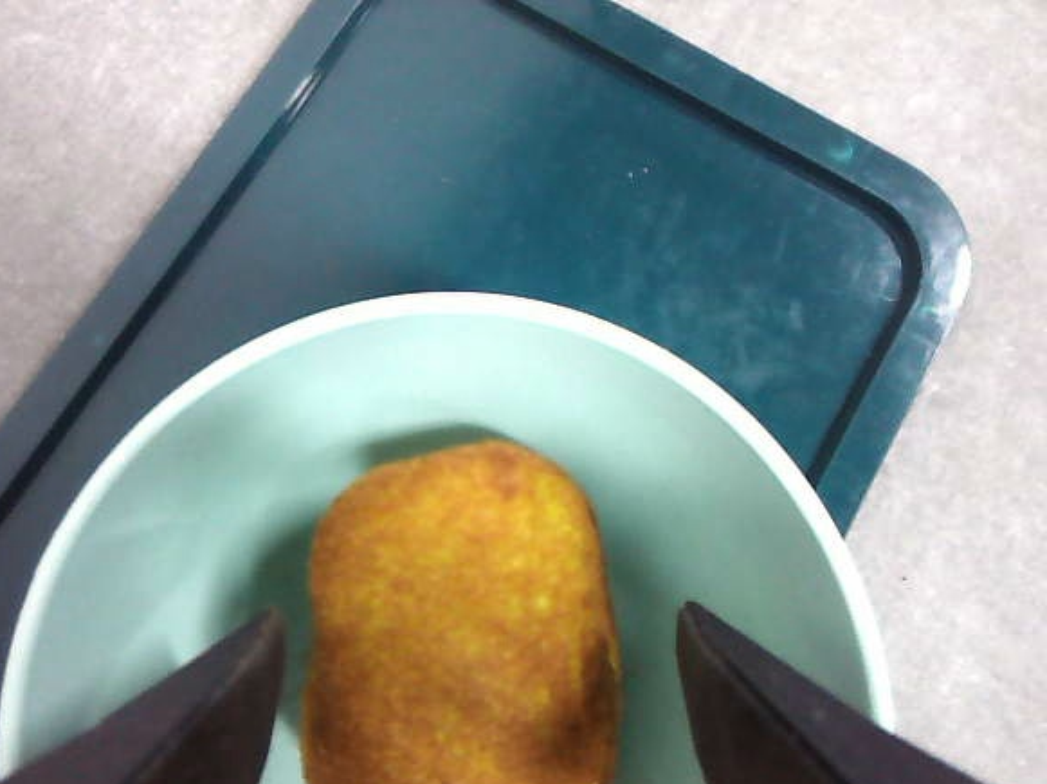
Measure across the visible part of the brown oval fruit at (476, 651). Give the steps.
Physical span ≈ 5.1 cm
Edge pixels: (312, 651), (619, 651)
Span in the image = 619 - 312 = 307 px
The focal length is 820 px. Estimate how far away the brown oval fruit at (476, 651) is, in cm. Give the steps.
Distance = focal length × physical span / span in the image = 820 × 5.1 / 307 = 13.6 cm
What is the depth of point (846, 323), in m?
0.186
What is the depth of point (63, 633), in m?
0.120
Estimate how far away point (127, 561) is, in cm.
13.0
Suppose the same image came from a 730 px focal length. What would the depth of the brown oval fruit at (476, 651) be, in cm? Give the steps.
Distance = focal length × physical span / span in the image = 730 × 5.1 / 307 = 12.1 cm
